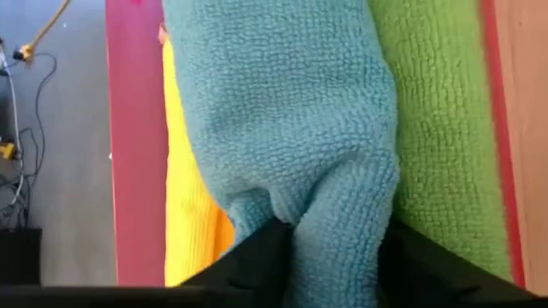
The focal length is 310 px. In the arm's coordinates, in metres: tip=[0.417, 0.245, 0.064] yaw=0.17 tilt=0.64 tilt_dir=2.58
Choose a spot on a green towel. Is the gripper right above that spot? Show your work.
Green towel: pixel (441, 133)
Going straight down, the gripper lands at: (333, 228)
Error right in the image ≈ 0.036 m
Error up in the image ≈ 0.029 m
Image right, in the arm's axes = (cos(yaw), sin(yaw)) = (cos(0.17), sin(0.17)) = (0.986, 0.169)
Image up, in the arm's axes = (-sin(yaw), cos(yaw)) = (-0.169, 0.986)
Move = error right × image right + error up × image up = 0.036 × (0.986, 0.169) + 0.029 × (-0.169, 0.986) = (0.031, 0.035) m
Goal = tip + move = (0.417, 0.245) + (0.031, 0.035) = (0.448, 0.280) m
Length of the move = √(0.031² + 0.035²) = 0.047 m
Lined up (within 0.02 m)? 0.047 ≥ 0.02, so no
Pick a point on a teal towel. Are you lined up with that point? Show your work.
Teal towel: pixel (312, 124)
Going straight down, the gripper lands at: (333, 228)
Error right in the image ≈ 0.004 m
Error up in the image ≈ 0.032 m
Image right, in the arm's axes = (cos(yaw), sin(yaw)) = (cos(0.17), sin(0.17)) = (0.986, 0.169)
Image up, in the arm's axes = (-sin(yaw), cos(yaw)) = (-0.169, 0.986)
Move = error right × image right + error up × image up = 0.004 × (0.986, 0.169) + 0.032 × (-0.169, 0.986) = (-0.001, 0.032) m
Goal = tip + move = (0.417, 0.245) + (-0.001, 0.032) = (0.416, 0.277) m
Length of the move = √((-0.001)² + 0.032²) = 0.032 m
Lined up (within 0.02 m)? 0.032 ≥ 0.02, so no
